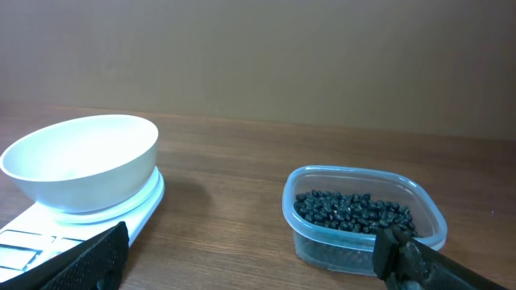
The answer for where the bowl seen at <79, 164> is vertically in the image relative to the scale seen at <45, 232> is up.
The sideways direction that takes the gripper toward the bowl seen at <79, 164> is left.
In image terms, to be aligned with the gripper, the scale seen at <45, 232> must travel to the right.
